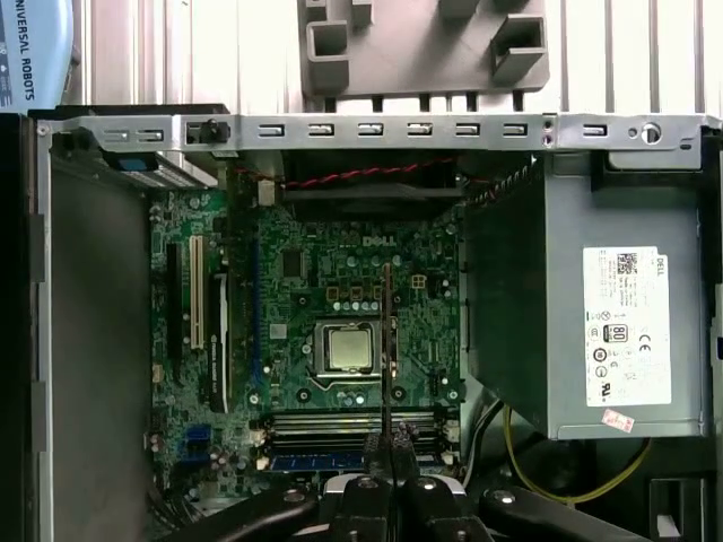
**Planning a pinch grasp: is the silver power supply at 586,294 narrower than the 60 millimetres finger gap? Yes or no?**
No.

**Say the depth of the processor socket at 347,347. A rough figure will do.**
Somewhere near 35 centimetres.

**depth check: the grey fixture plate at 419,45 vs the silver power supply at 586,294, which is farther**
The grey fixture plate is more distant.

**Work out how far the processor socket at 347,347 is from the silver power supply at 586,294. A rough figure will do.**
approx 19 centimetres

